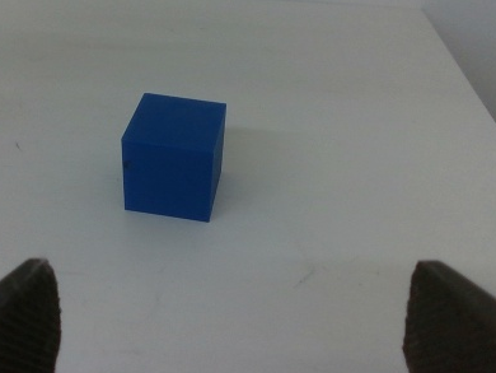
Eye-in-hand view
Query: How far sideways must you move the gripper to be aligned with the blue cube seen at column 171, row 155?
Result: It's 2.4 cm to the left.
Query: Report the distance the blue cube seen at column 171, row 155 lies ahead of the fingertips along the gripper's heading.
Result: 17.9 cm forward.
